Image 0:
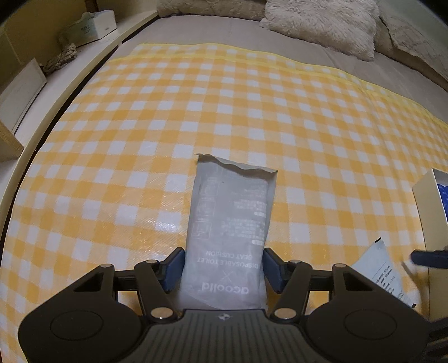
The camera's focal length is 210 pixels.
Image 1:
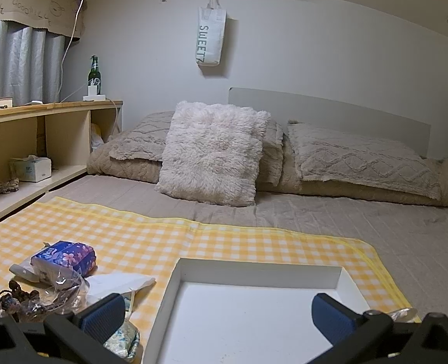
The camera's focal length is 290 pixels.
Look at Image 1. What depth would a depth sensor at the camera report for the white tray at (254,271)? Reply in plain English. Roughly 19.9 inches from the viewpoint.
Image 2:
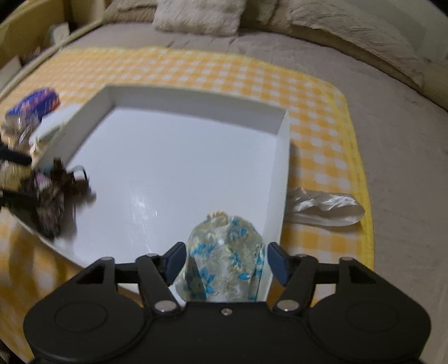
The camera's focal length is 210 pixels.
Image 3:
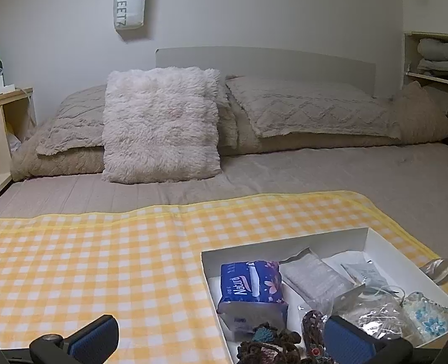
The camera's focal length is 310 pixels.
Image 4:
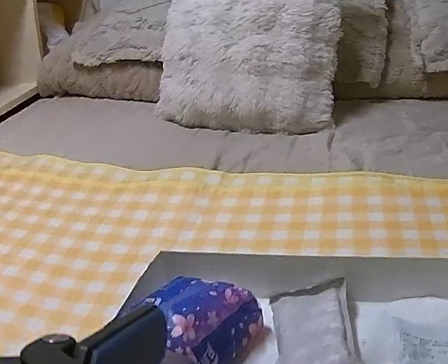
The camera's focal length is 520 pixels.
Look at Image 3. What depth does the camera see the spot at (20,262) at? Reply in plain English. That's 19.2 inches.
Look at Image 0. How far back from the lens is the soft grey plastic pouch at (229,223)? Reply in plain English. 5.9 inches, roughly.
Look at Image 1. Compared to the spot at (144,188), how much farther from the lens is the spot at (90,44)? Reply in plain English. Around 12.2 inches, I think.
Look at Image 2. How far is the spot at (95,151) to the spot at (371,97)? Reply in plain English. About 26.3 inches.
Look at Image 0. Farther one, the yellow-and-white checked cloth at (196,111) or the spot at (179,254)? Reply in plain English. That's the yellow-and-white checked cloth at (196,111).
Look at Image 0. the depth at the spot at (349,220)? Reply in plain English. 7.5 inches or so.
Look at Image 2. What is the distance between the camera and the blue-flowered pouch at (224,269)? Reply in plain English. It's 5.5 inches away.
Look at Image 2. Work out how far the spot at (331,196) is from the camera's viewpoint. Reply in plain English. That's 9.6 inches.
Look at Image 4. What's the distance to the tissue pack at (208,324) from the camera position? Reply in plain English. 15.8 inches from the camera.
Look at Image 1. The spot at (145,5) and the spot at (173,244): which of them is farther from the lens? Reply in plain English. That's the spot at (145,5).
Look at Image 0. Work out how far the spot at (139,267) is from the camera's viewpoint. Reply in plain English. Depth: 3.7 inches.
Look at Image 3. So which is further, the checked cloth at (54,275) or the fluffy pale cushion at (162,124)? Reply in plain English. The fluffy pale cushion.
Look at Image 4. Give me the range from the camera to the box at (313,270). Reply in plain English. It's about 19.1 inches away.
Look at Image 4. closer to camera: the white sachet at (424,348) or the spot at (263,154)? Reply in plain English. Closer: the white sachet at (424,348)
